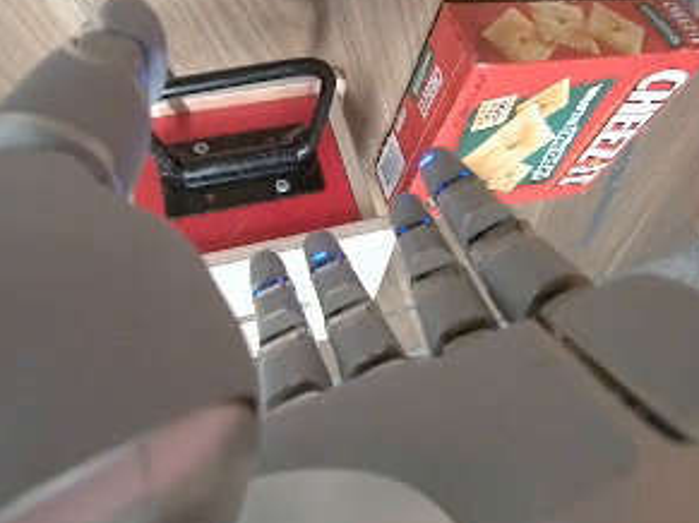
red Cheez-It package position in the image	546,89
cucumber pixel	no cucumber visible
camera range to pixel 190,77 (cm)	24.5
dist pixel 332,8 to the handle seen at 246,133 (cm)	8.0
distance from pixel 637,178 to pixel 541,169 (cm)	28.8
